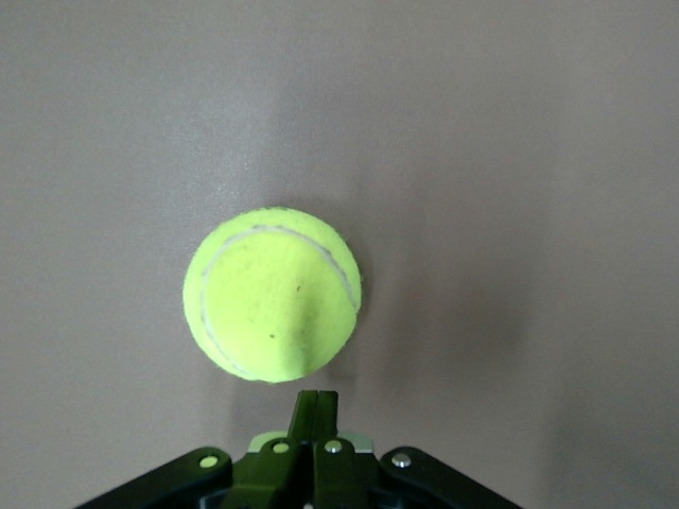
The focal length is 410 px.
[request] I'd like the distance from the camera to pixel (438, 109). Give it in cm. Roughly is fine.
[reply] 18 cm
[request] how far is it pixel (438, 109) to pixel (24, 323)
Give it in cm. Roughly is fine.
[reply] 20 cm
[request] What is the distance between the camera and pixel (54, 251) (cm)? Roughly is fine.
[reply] 17 cm
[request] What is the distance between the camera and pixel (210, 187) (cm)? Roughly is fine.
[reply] 18 cm
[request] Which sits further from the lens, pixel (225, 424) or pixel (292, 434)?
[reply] Pixel (225, 424)
